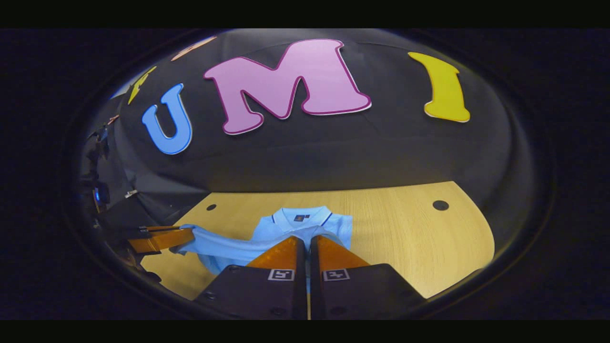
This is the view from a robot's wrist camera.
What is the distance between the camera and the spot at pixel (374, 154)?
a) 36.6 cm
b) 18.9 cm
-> a)
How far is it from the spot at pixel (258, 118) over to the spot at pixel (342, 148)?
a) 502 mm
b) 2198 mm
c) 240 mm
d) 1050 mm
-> c)
